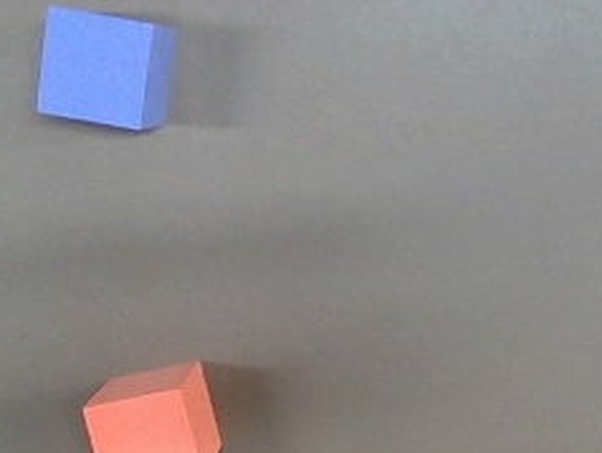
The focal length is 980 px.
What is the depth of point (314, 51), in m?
0.616
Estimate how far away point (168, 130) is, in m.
0.628
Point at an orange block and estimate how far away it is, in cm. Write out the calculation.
Pixel: (153, 428)
Edge pixels: (93, 447), (215, 416)
Span in the image = √((215 − 93)² + (447 − 416)²) = 126 px
Physical span ≈ 7.9 cm
Distance from the camera = focal length × physical span / span in the image = 980 × 7.9 / 126 = 61.4 cm
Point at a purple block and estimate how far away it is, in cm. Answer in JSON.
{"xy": [104, 69], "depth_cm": 55.4}
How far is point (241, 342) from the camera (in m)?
0.657
